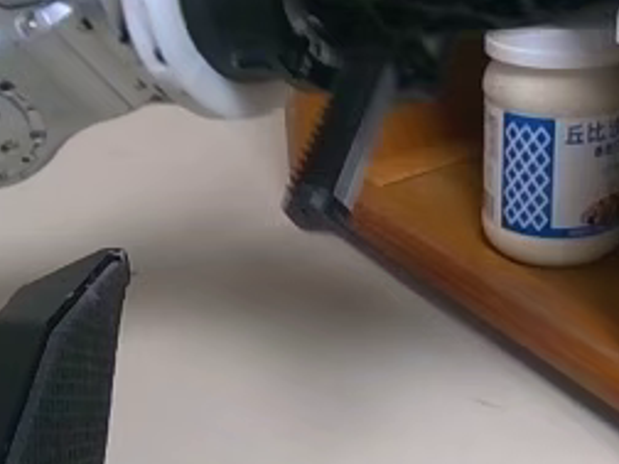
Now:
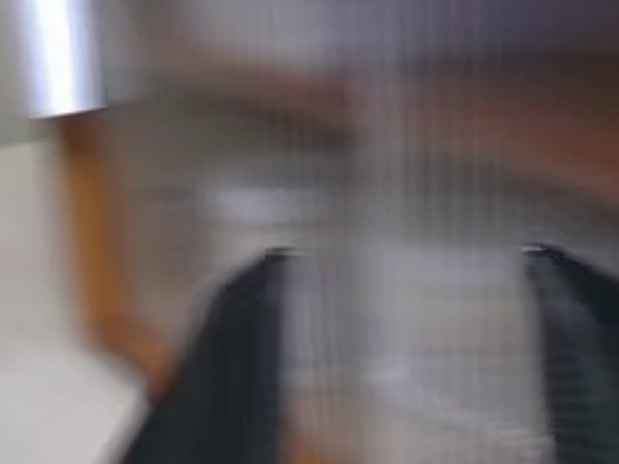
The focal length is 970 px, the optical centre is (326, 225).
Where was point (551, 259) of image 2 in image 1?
on the gripper
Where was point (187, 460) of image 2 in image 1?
on the gripper
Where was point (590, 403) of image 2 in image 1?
on the gripper
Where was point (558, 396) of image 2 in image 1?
on the gripper
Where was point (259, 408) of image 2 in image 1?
on the gripper
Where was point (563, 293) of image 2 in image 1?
on the gripper
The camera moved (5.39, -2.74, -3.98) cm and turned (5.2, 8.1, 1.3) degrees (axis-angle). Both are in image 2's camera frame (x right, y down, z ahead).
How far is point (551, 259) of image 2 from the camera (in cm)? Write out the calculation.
Match in image 1: it moves with the camera, so can't triangulate
Depth by eye: about 10.2 cm
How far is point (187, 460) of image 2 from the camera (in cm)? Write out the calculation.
Match in image 1: it moves with the camera, so can't triangulate
Depth by eye: about 7.5 cm
